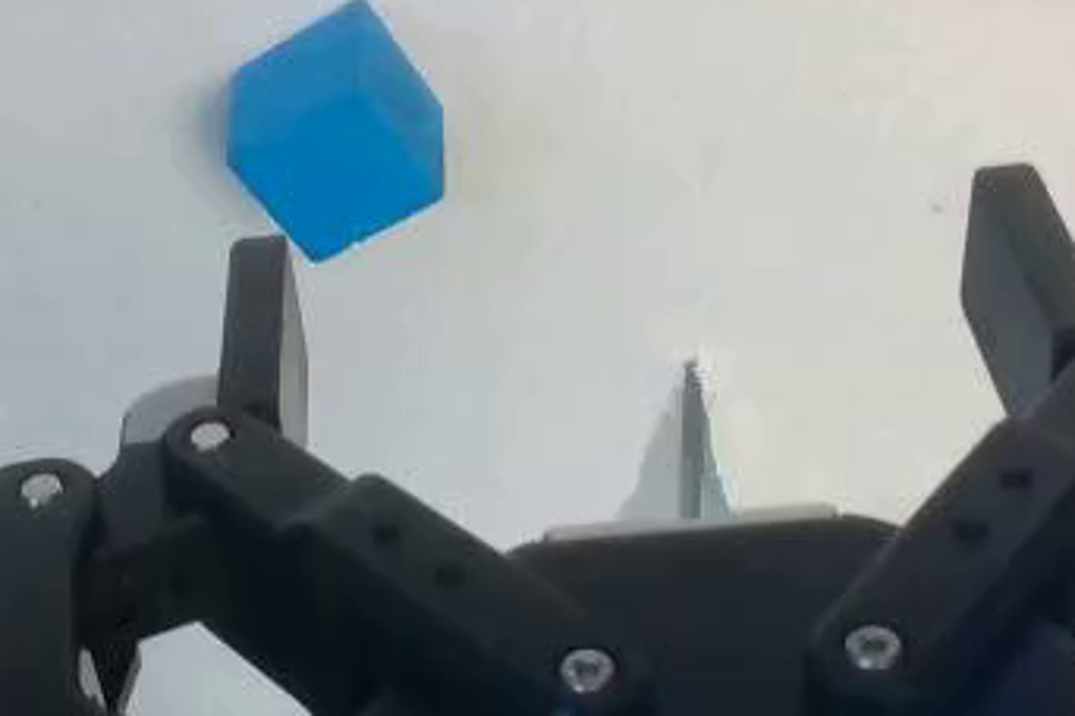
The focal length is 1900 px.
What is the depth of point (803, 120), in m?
0.62
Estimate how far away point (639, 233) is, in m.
0.66
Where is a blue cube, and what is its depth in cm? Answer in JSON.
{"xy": [334, 139], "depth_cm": 57.1}
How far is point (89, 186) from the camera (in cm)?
64.9
